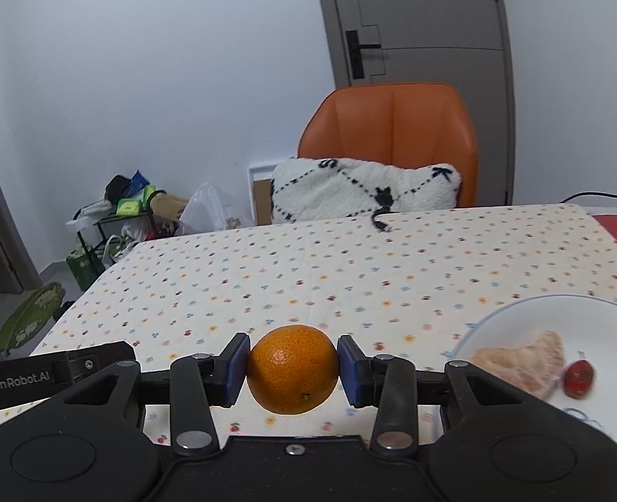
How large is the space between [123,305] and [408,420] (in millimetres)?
395

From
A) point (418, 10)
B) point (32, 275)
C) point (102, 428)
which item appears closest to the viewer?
point (102, 428)

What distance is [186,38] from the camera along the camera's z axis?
1.409m

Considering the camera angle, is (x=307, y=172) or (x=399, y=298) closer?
(x=399, y=298)

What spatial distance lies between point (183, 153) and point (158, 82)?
0.423 metres

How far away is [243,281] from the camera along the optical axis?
379 mm

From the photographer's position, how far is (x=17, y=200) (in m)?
1.965

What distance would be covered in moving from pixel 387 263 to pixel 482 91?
1.495m

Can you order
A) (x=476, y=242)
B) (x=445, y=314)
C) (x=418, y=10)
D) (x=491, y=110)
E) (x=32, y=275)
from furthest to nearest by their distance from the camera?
(x=32, y=275)
(x=491, y=110)
(x=418, y=10)
(x=476, y=242)
(x=445, y=314)

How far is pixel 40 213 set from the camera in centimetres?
200.6

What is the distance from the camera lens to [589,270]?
0.280m

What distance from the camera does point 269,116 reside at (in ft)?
5.219

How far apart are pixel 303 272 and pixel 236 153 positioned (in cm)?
147.0

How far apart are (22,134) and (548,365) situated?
280.0cm

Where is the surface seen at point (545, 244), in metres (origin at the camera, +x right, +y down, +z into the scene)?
(0.284, -0.010, 0.339)

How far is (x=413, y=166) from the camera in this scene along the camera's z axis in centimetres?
83.4

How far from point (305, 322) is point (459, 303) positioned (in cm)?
14.1

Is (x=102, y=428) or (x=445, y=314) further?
(x=445, y=314)

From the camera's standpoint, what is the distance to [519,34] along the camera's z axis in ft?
3.628

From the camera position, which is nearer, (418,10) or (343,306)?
(343,306)

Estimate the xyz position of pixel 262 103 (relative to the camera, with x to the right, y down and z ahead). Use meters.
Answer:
(-0.217, -0.723, 1.558)

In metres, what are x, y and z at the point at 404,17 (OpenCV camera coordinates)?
(0.447, -1.069, 1.266)

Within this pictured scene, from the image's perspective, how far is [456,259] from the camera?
1.144 feet
